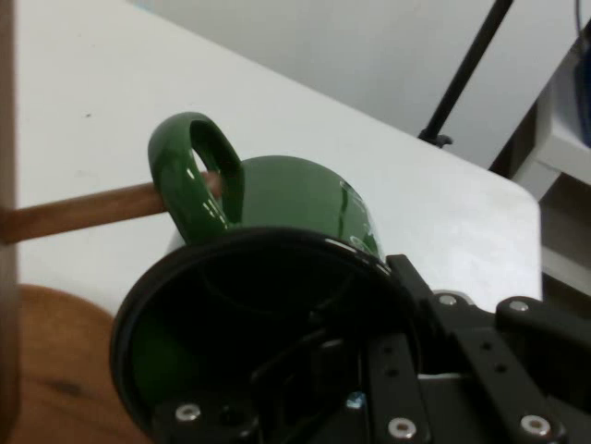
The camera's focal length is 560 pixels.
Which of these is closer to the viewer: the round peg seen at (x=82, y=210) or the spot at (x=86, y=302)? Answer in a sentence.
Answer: Between the spot at (x=86, y=302) and the round peg seen at (x=82, y=210), the nearer to the camera turns out to be the round peg seen at (x=82, y=210).
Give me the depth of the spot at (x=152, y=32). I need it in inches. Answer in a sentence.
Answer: Measured from the camera, the spot at (x=152, y=32) is 22.0in away.
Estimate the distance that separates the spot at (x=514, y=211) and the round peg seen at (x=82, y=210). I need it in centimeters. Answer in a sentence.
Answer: As the crow flies, the spot at (x=514, y=211) to the round peg seen at (x=82, y=210) is 46.9cm.
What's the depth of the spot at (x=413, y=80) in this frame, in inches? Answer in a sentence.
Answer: From the viewpoint of this photo, the spot at (x=413, y=80) is 37.2in away.
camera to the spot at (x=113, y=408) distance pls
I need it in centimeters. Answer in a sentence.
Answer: In this image, the depth of the spot at (x=113, y=408) is roughly 26.9cm.
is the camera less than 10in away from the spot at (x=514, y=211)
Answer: no
